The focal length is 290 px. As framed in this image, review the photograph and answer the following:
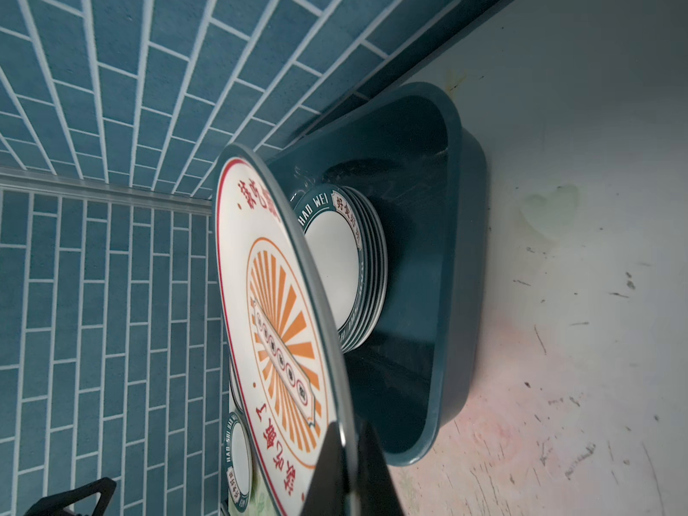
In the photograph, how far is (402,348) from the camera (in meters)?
0.28

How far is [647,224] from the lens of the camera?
15.7 cm

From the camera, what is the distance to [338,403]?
70 millimetres

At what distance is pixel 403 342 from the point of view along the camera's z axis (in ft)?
0.92

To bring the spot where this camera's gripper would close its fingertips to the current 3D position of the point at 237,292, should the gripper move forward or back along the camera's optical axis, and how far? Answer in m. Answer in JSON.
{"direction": "forward", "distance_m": 0.110}

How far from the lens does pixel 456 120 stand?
0.17 m

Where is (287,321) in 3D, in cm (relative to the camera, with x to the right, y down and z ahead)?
(-2.6, 2.8, 13.6)

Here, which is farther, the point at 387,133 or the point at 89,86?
the point at 89,86

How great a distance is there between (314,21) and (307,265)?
27.8 cm

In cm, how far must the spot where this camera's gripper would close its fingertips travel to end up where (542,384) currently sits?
16.8

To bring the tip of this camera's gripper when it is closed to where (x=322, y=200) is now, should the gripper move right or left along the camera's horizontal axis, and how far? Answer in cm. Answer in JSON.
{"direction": "left", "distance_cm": 2.3}

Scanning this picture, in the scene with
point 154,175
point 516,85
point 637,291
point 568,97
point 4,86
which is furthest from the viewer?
point 154,175

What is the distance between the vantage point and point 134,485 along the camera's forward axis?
64.5cm

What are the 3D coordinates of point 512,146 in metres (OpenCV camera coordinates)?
(0.124, -0.077, 0.216)

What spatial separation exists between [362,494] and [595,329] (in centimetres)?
18.3

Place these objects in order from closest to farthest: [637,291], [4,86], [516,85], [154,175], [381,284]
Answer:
[637,291]
[516,85]
[381,284]
[4,86]
[154,175]

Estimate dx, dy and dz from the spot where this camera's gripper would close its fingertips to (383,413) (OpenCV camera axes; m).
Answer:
(0.033, 0.069, 0.149)

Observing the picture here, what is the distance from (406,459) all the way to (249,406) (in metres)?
0.11

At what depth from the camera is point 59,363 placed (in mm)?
597

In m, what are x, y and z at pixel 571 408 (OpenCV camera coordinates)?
(0.143, 0.089, 0.178)

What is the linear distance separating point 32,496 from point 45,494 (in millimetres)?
19

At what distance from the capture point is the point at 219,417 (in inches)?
30.19

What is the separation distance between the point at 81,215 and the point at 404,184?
727 mm

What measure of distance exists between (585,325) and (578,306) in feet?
0.04

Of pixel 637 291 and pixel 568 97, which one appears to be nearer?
pixel 637 291

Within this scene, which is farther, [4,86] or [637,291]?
[4,86]

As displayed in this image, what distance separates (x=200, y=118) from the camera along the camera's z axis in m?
0.42
